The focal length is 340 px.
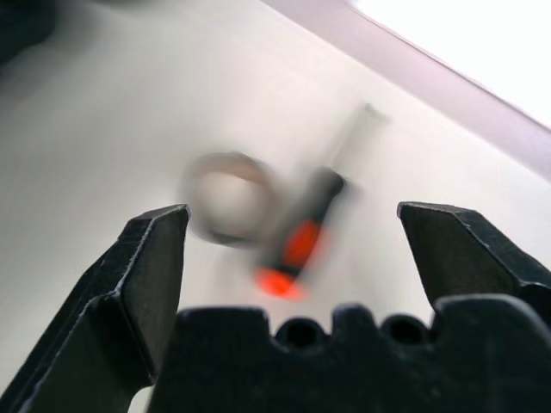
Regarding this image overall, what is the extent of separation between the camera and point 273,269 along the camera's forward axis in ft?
0.586

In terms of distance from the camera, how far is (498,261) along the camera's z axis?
0.063m

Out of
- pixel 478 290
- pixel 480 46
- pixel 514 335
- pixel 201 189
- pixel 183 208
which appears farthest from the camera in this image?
pixel 480 46

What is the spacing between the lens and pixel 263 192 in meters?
0.199

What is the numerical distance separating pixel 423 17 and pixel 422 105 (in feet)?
0.274

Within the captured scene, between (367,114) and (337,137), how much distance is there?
0.044 metres

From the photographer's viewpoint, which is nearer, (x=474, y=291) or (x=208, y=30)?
(x=474, y=291)

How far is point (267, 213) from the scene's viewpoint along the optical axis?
0.192 m

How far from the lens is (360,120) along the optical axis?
0.258 metres

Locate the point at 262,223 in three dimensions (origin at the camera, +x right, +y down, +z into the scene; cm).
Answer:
(-0.5, 1.1, 18.8)

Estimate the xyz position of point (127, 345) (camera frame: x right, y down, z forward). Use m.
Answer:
(-0.026, 0.026, 0.062)

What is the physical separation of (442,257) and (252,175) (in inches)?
5.27

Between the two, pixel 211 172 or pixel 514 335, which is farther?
pixel 211 172

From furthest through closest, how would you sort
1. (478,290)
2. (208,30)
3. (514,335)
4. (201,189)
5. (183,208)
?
(208,30), (201,189), (183,208), (478,290), (514,335)

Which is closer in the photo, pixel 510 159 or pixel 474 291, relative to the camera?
pixel 474 291

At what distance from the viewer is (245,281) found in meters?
0.172

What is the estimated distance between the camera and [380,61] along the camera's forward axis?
306 millimetres

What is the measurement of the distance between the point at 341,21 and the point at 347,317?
0.317m

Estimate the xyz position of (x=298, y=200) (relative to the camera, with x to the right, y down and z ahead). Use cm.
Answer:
(1.6, -0.2, 20.3)

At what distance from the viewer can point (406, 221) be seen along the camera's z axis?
0.334ft

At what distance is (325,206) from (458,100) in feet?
0.703

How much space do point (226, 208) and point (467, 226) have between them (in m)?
0.132

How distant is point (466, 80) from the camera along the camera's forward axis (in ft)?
1.141
